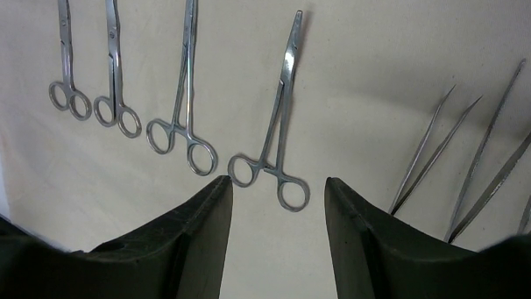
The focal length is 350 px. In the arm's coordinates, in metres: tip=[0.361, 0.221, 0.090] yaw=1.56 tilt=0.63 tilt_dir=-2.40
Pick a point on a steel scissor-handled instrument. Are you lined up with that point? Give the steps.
Steel scissor-handled instrument: at (67, 86)
Where the gripper would land if lowered vertically: (331, 119)
Offset right in the image ≈ -0.253 m
Offset up in the image ≈ -0.012 m (measured parallel to the ground, though from here the point appears above the landing spot)
Image right, in the arm's axes = (cos(yaw), sin(yaw)) = (cos(1.56), sin(1.56)) = (0.011, 1.000)
Image up, in the arm's axes = (-sin(yaw), cos(yaw)) = (-1.000, 0.011)
Move = offset right × image right + offset up × image up = -0.253 × (0.011, 1.000) + (-0.012) × (-1.000, 0.011) = (0.009, -0.253) m
Target = tip + move = (0.361, 0.221) + (0.009, -0.253) = (0.370, -0.032) m
Length of the move = √(0.009² + (-0.253)²) = 0.253 m
Lined up (within 0.02 m)? 0.253 ≥ 0.02, so no
